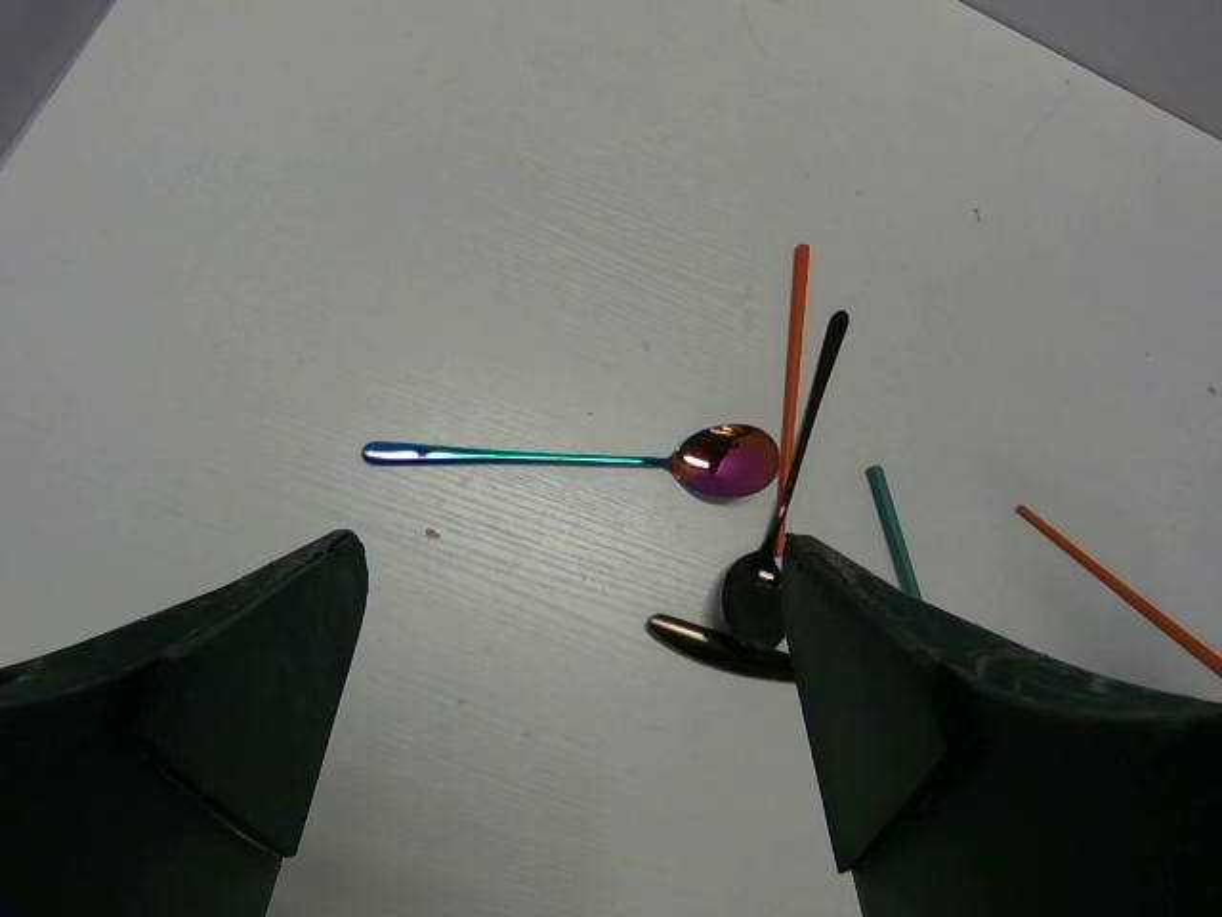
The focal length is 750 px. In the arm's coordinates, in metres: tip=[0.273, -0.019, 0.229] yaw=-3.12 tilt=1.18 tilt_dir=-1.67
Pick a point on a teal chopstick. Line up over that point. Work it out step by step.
Teal chopstick: at (875, 476)
Going straight down, the gripper lands at: (457, 626)
Error right in the picture ≈ 0.229 m
Error up in the picture ≈ 0.088 m
Picture right, in the arm's axes = (cos(yaw), sin(yaw)) = (cos(-3.12), sin(-3.12)) = (-1.000, -0.022)
Picture up, in the arm's axes = (-sin(yaw), cos(yaw)) = (0.022, -1.000)
Move = error right × picture right + error up × picture up = 0.229 × (-1.000, -0.022) + 0.088 × (0.022, -1.000) = (-0.227, -0.093) m
New position = tip + move = (0.273, -0.019) + (-0.227, -0.093) = (0.046, -0.112) m
Length of the move = √((-0.227)² + (-0.093)²) = 0.245 m
Lined up before the move (within 0.02 m)? 0.245 ≥ 0.02, so no
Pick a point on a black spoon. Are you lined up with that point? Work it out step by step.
Black spoon: at (753, 581)
Going straight down, the gripper lands at: (457, 626)
Error right in the picture ≈ 0.146 m
Error up in the picture ≈ 0.025 m
Picture right, in the arm's axes = (cos(yaw), sin(yaw)) = (cos(-3.12), sin(-3.12)) = (-1.000, -0.022)
Picture up, in the arm's axes = (-sin(yaw), cos(yaw)) = (0.022, -1.000)
Move = error right × picture right + error up × picture up = 0.146 × (-1.000, -0.022) + 0.025 × (0.022, -1.000) = (-0.145, -0.028) m
New position = tip + move = (0.273, -0.019) + (-0.145, -0.028) = (0.128, -0.047) m
Length of the move = √((-0.145)² + (-0.028)²) = 0.148 m
Lined up (within 0.02 m)? 0.148 ≥ 0.02, so no
